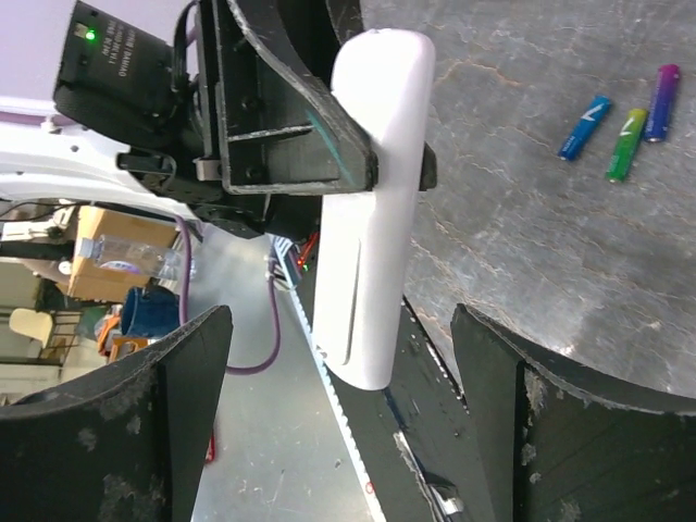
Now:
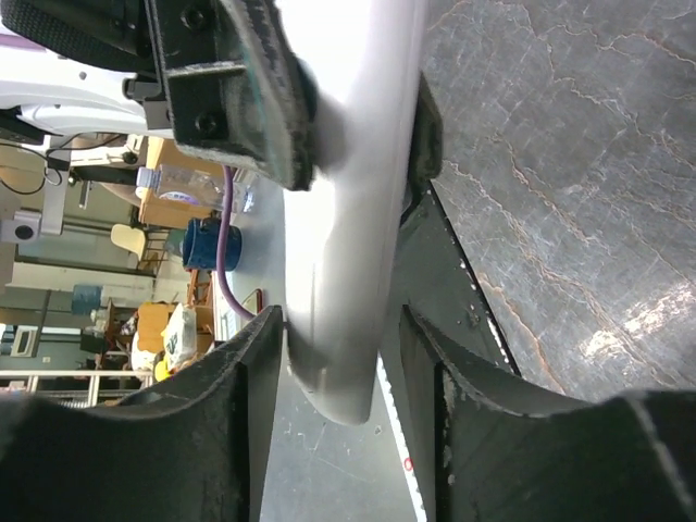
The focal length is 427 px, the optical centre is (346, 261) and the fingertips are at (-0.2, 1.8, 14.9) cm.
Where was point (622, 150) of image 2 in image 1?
[511, 204]
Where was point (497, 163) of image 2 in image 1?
[423, 219]
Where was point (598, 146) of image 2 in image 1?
[495, 202]
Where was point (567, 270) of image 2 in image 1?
[483, 295]
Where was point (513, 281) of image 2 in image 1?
[444, 310]
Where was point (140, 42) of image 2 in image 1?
[157, 126]
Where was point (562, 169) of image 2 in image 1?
[472, 220]
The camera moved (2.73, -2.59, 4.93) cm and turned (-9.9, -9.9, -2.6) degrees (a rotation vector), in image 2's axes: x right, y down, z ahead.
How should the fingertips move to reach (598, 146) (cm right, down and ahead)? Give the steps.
In image 1: (495, 202)
Lens distortion: small, but there's too little parallax to triangulate reliably
Estimated depth ≈ 23.4 cm
Right of the camera ≈ 14.0 cm
Down from the camera ≈ -6.4 cm
Offset = (right, down, depth) - fingertips = (14.0, -6.4, 23.4) - (-0.2, 1.8, 14.9) = (14.2, -8.2, 8.5) cm
Would closing now pinch that exact spot? no
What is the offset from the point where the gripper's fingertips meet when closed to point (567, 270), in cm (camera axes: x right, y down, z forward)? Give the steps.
In image 1: (483, 295)
Lens distortion: small
Without the rotation = (483, 295) rotated by (9.9, 9.9, 2.6) degrees = (570, 229)
Shift in y = 229 - 270 = -41 px
Pixels from centre = 229 - 261 = -32 px
Depth = (focal length × move down - pixels from centre × move ahead) / shift = (427 × (-2.59) - (-32) × 4.93) / (-41) = (-1105.93 - (-157.76)) / (-41) = -948.17 / (-41) = 23.1 cm
Right of the camera = (x - centre x) × depth / focal length = (567 - 346) × 23.1 / 427 = 12.0 cm
Down from the camera = (y - centre y) × depth / focal length = (270 - 261) × 23.1 / 427 = 0.5 cm
Offset = (right, down, depth) - fingertips = (12.0, 0.5, 23.1) - (-0.2, 1.8, 14.9) = (12.2, -1.3, 8.2) cm
Would closing now pinch that exact spot? no
